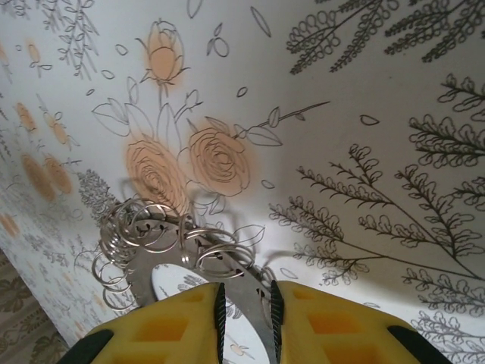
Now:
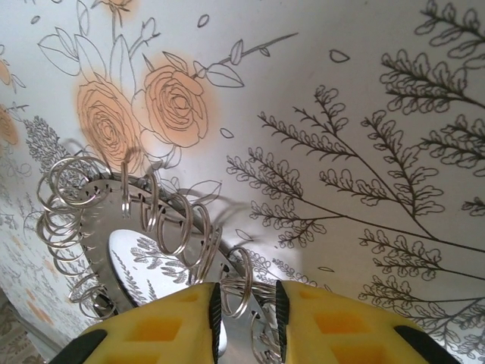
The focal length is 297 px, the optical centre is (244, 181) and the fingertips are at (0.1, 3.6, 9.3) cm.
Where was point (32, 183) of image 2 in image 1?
[84, 226]
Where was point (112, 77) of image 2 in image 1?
[159, 137]
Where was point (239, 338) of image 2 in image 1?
out of view
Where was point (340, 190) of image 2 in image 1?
[380, 234]
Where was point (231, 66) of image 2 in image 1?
[269, 128]
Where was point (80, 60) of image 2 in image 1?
[130, 123]
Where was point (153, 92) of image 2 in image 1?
[197, 150]
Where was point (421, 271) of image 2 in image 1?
[468, 307]
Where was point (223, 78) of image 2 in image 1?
[263, 138]
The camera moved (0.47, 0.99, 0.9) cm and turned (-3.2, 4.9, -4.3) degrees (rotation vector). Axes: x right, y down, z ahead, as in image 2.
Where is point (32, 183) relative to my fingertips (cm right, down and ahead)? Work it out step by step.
In image 1: (84, 226)
Lens distortion: small, but there's too little parallax to triangulate reliably
Depth by eye: about 19.2 cm
Right of the camera: about -13.9 cm
Down from the camera: about 0.1 cm
From the fingertips = (right, down, depth) - fingertips = (-13.9, 0.1, 19.2) - (0.1, 3.6, 9.3) = (-14.0, -3.5, 9.9) cm
Between the fingers? no
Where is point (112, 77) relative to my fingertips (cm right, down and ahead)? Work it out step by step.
In image 1: (159, 137)
Lens distortion: small
Without the rotation = (159, 137) rotated by (3.2, -4.9, 4.3) degrees = (134, 111)
Parallax in y = 111 - 77 = 34 px
Pixels from centre = 111 - 181 = -70 px
Depth = (focal length * move down - pixels from centre * move ahead) / parallax = (297 * 0.99 - (-70) * 0.9) / 34 = (294.03 - (-63)) / 34 = 357.03 / 34 = 10.5 cm
Right of the camera = (x - centre x) * depth / focal length = (112 - 244) * 10.5 / 297 = -4.7 cm
Down from the camera = (y - centre y) * depth / focal length = (77 - 181) * 10.5 / 297 = -3.7 cm
From the fingertips = (right, down, depth) - fingertips = (-4.7, -3.7, 10.5) - (0.1, 3.6, 9.3) = (-4.8, -7.3, 1.2) cm
Between the fingers? no
